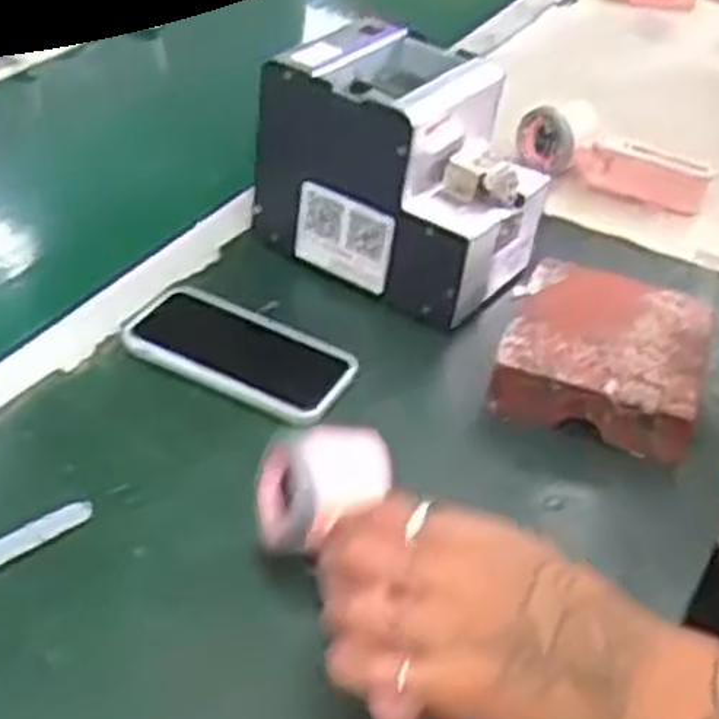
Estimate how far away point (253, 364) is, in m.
0.705
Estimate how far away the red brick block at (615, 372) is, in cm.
72.6
